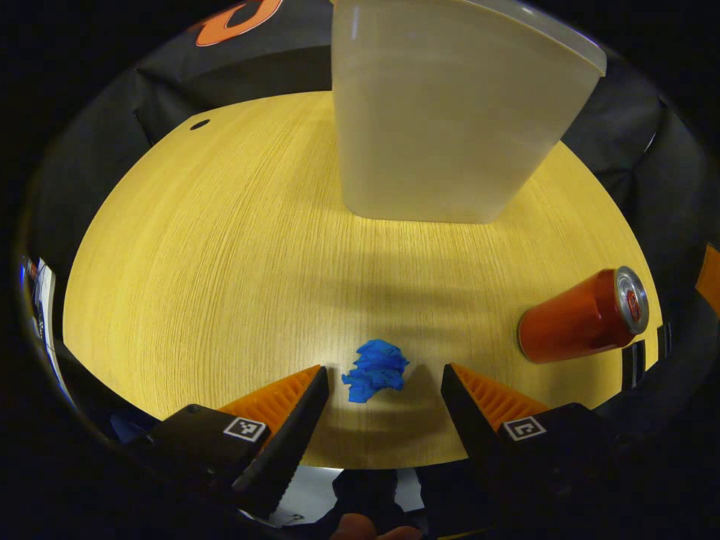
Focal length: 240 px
> Quick sanity check: the upright red pop can located at (x=582, y=316) more than 19 cm out from the camera? Answer yes or no.
no
> I'm trying to figure out if the blue crumpled paper located at (x=376, y=370) or pixel (x=292, y=184) is closer to the camera. Which?
the blue crumpled paper located at (x=376, y=370)
> depth from camera for pixel (x=229, y=345)
Give it in cm.
16.9 cm
> Using depth, how far is pixel (x=319, y=249) from the upright red pop can located at (x=582, y=316) (cm)?
21.2 cm
> How far are pixel (x=229, y=345) and the blue crumpled paper located at (x=376, y=370) from each other (cm)?
12.2 cm
> Estimate the true distance between pixel (x=292, y=184) and pixel (x=341, y=434). Give it in cm.
27.8 cm
> how far away is pixel (x=319, y=249) from the camera in this shot
Give it in cm.
21.0 cm
> I need the actual distance from pixel (x=456, y=103) to pixel (x=292, y=340), not the on-screen one. Give it in cm.
21.6 cm
